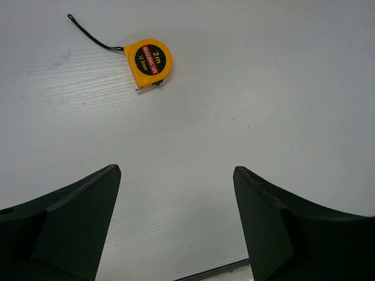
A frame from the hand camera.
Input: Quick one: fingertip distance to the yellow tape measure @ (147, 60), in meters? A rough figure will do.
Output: 0.19m.
